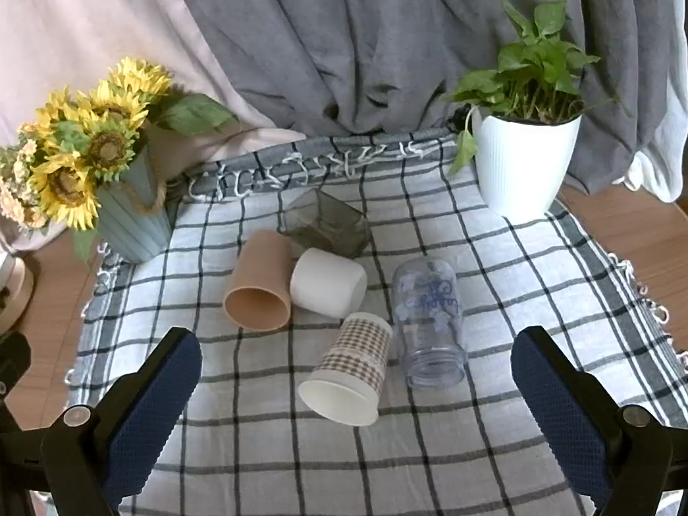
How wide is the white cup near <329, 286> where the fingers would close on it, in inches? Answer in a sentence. The breadth of the white cup near <329, 286> is about 3.1 inches.
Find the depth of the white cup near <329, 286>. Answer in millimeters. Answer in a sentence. From the viewpoint of this photo, the white cup near <329, 286> is 414 millimeters away.
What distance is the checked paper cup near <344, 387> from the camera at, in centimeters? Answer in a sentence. From where the picture was taken, the checked paper cup near <344, 387> is about 31.3 centimeters away.
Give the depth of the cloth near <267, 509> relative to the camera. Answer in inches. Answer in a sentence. The cloth near <267, 509> sits 11.5 inches from the camera.
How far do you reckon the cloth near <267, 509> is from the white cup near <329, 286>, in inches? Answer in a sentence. The distance separating the cloth near <267, 509> and the white cup near <329, 286> is roughly 9.2 inches.
